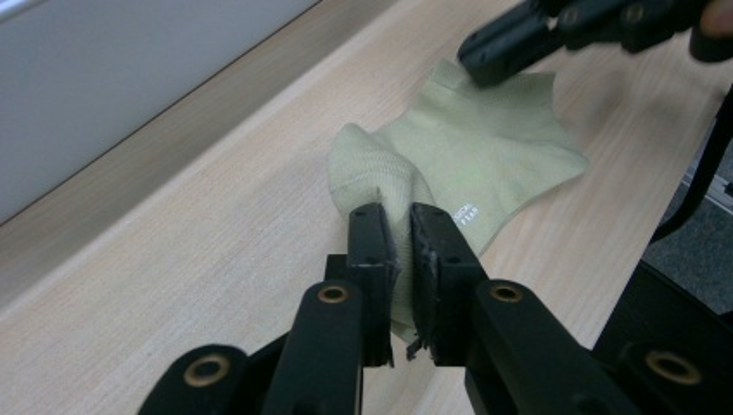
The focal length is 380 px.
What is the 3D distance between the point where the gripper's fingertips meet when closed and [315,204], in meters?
0.077

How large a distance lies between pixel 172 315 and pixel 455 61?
8.13 inches

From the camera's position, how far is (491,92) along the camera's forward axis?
0.688 feet

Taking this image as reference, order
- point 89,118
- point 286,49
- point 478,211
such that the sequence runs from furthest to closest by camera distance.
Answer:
point 286,49 > point 478,211 > point 89,118

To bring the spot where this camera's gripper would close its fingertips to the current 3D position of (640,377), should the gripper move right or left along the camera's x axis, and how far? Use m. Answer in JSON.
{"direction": "right", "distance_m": 0.030}

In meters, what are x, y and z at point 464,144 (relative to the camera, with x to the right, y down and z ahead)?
(0.054, -0.035, 0.208)

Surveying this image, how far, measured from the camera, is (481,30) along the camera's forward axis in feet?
0.638

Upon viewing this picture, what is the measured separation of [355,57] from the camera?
223 mm

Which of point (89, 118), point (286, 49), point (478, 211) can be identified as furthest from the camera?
point (286, 49)

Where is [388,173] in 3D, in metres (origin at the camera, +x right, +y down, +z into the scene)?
(0.006, -0.009, 0.105)

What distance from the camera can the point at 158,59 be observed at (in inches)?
6.34

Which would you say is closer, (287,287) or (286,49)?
(287,287)

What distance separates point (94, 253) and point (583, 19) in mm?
239

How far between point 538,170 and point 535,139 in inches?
0.77

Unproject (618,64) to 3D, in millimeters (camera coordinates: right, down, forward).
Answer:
(169, -96, 251)

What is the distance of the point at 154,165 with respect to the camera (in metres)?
0.179

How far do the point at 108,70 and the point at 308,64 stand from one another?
102mm

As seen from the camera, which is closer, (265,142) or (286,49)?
(265,142)

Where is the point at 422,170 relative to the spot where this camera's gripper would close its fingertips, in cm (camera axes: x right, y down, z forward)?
(2.0, -2.7, 8.3)

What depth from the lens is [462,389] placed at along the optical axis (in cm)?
15.6

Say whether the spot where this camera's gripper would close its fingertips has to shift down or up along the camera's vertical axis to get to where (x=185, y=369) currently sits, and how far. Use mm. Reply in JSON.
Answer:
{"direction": "down", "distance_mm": 17}

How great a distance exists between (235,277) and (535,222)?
0.149m

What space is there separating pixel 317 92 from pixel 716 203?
1.114 metres

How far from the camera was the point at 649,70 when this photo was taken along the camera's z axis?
0.253 metres

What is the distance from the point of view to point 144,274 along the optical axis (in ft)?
0.521

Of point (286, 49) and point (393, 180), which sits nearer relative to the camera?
point (393, 180)

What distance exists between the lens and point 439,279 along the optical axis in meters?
0.073
